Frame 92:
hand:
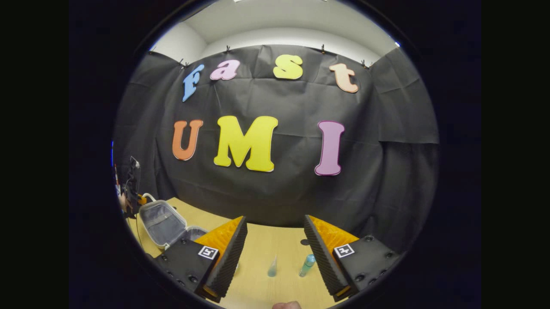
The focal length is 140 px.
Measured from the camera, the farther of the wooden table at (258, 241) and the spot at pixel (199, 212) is the spot at pixel (199, 212).
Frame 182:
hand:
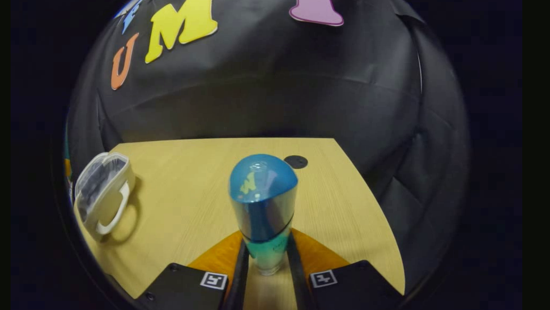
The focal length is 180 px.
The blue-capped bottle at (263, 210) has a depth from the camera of 7.5 centimeters.
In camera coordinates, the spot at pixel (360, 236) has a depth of 21.1 centimeters.
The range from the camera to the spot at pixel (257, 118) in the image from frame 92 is 74.7 centimeters.
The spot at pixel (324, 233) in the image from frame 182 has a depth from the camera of 22.5 centimeters.
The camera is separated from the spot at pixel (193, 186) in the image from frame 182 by 32.2 centimeters.
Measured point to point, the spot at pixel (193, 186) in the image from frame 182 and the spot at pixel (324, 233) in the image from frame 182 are 27.3 centimeters apart.
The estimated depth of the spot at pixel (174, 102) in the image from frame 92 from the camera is 87.2 centimeters.
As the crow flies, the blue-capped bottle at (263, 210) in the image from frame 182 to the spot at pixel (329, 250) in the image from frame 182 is 7.2 centimeters.
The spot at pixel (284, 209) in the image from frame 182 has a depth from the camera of 8.2 centimeters.
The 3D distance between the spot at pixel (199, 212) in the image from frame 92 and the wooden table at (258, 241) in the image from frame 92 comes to 46.2 centimeters.
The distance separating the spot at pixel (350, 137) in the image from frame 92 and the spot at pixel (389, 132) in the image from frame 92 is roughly 37.0 centimeters.
